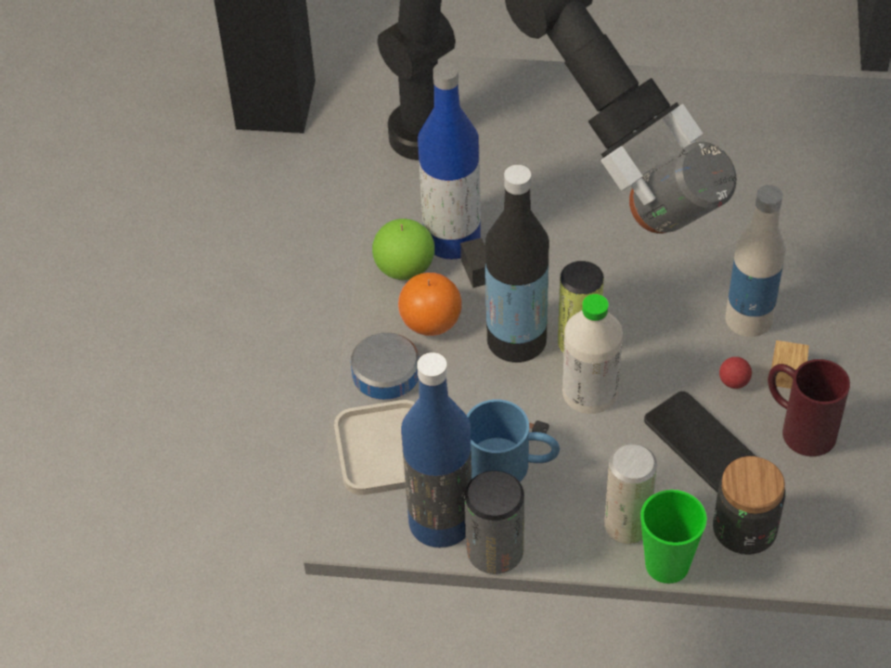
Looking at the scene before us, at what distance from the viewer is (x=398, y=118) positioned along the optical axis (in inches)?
96.72

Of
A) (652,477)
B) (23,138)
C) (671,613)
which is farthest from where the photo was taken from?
(23,138)

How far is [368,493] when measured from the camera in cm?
211.5

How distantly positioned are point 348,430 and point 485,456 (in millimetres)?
200

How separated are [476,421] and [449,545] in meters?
0.152

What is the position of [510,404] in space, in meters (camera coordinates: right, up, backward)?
(0.077, -0.083, -2.096)

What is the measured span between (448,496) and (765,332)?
512 millimetres

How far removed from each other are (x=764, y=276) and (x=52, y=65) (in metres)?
2.052

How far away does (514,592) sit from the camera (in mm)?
2925

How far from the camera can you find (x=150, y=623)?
9.540ft

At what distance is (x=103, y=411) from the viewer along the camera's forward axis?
3177 millimetres

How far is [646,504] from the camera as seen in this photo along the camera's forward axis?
197.7 centimetres

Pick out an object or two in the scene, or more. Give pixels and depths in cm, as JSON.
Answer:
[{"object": "tray", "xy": [372, 446], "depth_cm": 215.6}, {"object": "can", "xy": [385, 366], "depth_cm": 219.1}]

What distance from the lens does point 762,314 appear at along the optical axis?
7.266 feet

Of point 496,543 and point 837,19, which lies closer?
point 496,543

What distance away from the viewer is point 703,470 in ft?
6.936

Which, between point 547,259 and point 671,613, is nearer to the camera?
point 547,259

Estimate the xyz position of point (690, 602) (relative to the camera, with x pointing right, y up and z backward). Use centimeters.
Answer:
(27.9, -30.7, -204.0)
